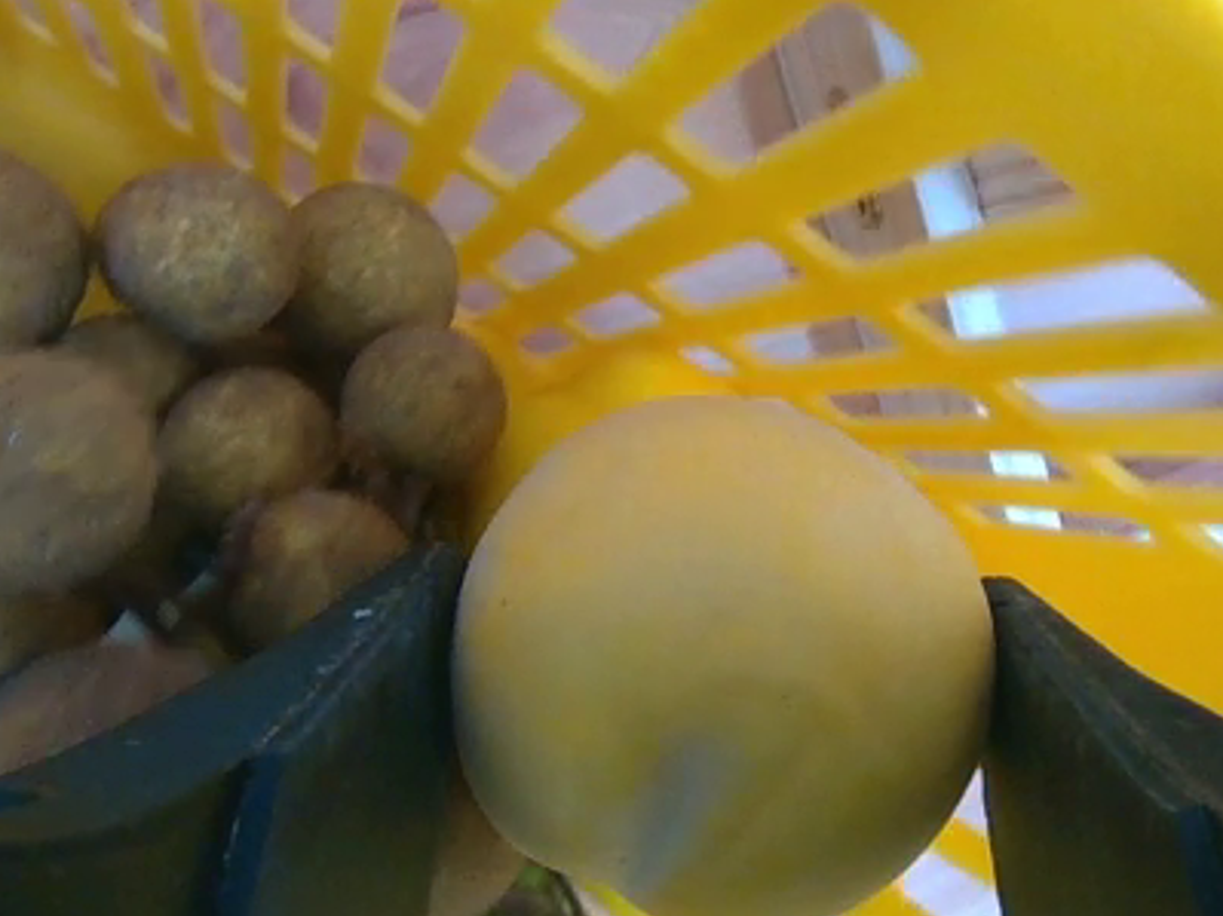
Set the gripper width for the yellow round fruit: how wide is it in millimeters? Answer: 55mm
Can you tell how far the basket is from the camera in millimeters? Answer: 76mm
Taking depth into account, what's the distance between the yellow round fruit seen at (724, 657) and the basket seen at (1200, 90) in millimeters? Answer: 62mm
